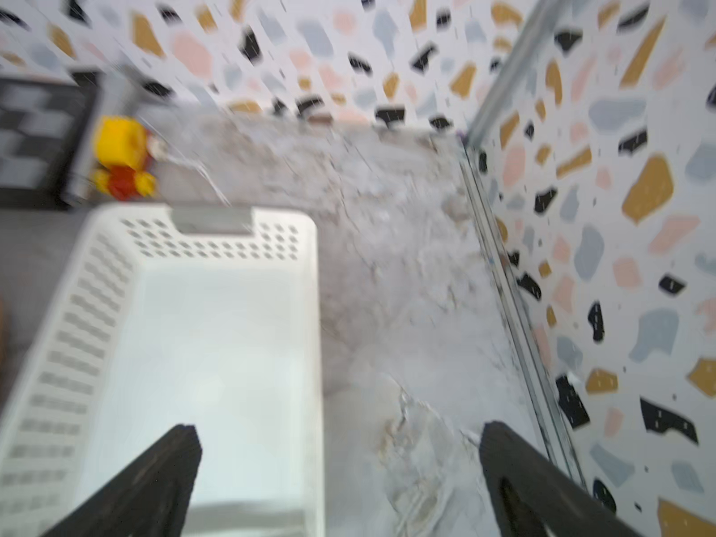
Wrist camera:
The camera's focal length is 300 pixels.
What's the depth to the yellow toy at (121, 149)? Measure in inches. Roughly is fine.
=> About 13 in.
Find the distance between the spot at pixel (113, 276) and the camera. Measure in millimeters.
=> About 288 mm.
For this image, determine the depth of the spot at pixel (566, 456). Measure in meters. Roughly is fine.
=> About 0.37 m.
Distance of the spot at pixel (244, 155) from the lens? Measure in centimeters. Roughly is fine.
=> About 44 cm.
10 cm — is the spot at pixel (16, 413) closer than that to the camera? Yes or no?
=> No.
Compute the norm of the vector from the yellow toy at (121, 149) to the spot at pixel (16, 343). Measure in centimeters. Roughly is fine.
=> About 22 cm.
